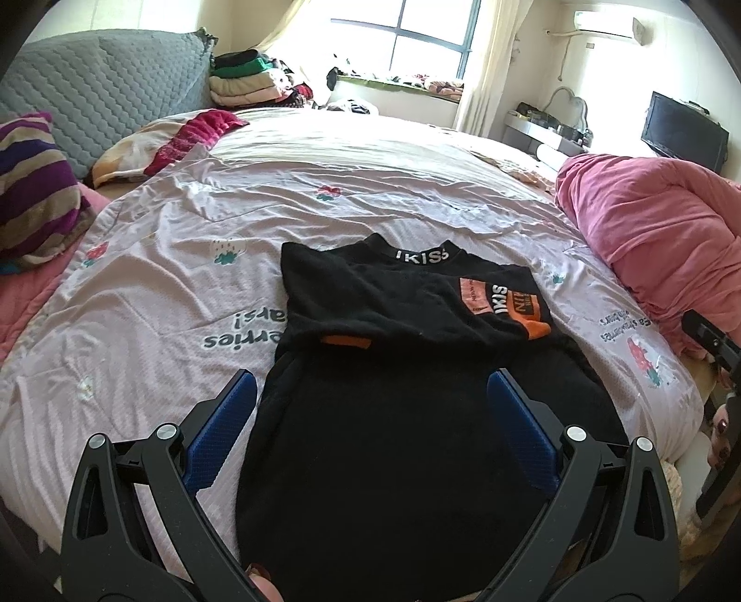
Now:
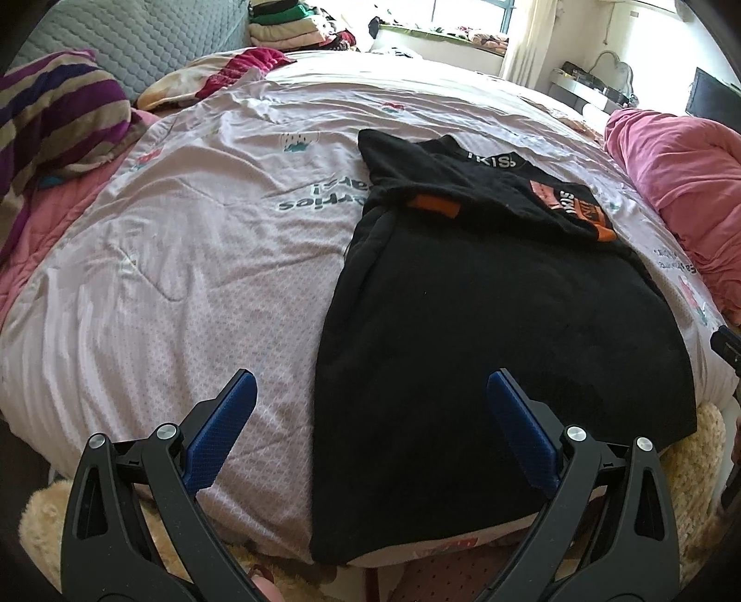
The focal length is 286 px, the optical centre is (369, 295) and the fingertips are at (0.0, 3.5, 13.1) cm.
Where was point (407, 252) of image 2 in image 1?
[311, 406]
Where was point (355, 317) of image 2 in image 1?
[263, 474]
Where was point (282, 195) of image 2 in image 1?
[208, 326]
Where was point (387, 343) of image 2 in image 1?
[289, 496]
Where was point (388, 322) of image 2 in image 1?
[290, 478]
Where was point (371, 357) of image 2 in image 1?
[276, 507]
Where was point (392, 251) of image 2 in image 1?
[296, 408]
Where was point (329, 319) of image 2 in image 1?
[242, 475]
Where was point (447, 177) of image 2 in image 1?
[363, 301]
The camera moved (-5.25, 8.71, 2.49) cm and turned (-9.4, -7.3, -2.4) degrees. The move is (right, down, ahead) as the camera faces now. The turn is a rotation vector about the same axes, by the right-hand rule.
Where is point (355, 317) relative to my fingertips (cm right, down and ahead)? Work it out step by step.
In image 1: (263, 474)
Lens distortion: too large to triangulate
Depth ≈ 18.0 cm
Right of the camera = (x − centre x) × depth / focal length = (355 − 369) × 18.0 / 286 = -0.9 cm
Down from the camera = (y − centre y) × depth / focal length = (317 − 295) × 18.0 / 286 = 1.4 cm
From the fingertips = (right, down, depth) − fingertips = (-0.9, 1.4, 18.0) − (0.0, 3.5, 13.1) = (-0.9, -2.1, 4.9) cm
Would the fingertips close on that exact spot? no
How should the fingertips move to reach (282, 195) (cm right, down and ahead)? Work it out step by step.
In image 1: (208, 326)
Lens distortion: too large to triangulate
Depth ≈ 28.5 cm
Right of the camera ≈ -9.4 cm
Down from the camera ≈ -10.8 cm
From the fingertips = (right, down, depth) − fingertips = (-9.4, -10.8, 28.5) − (0.0, 3.5, 13.1) = (-9.4, -14.3, 15.4) cm
Would the fingertips close on that exact spot? no
